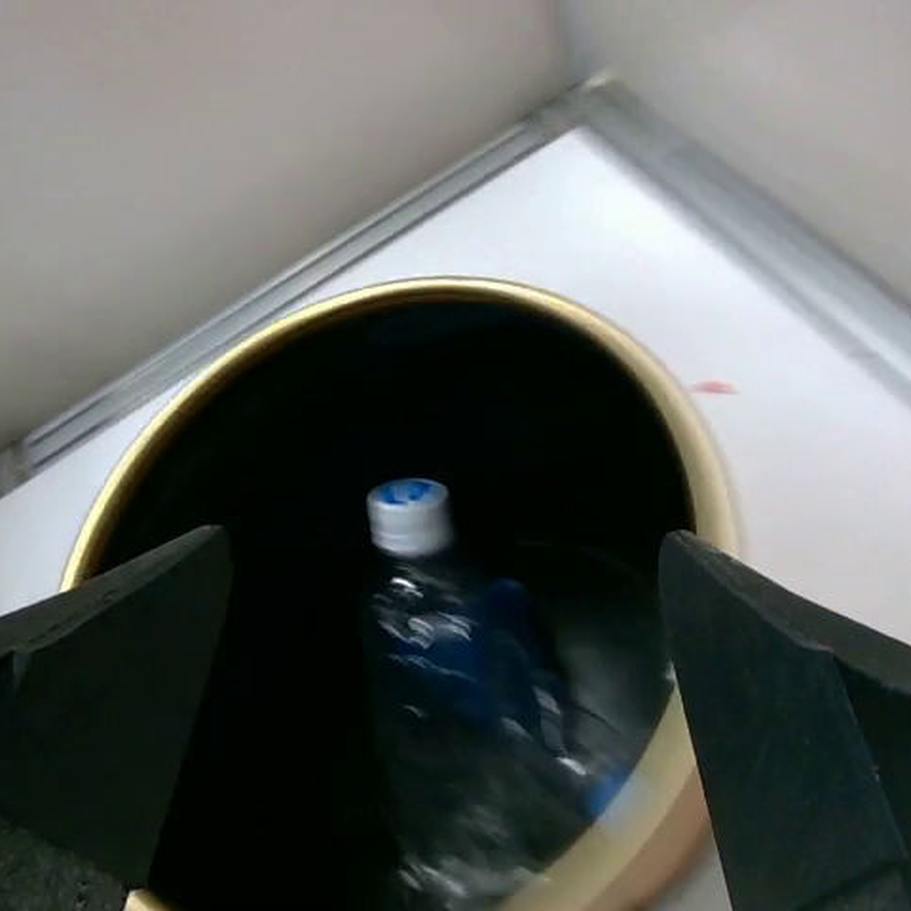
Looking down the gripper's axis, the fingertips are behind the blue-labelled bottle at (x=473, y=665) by 2 in.
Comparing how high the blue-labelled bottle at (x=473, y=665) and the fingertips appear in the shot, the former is lower.
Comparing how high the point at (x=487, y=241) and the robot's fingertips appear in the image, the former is higher.
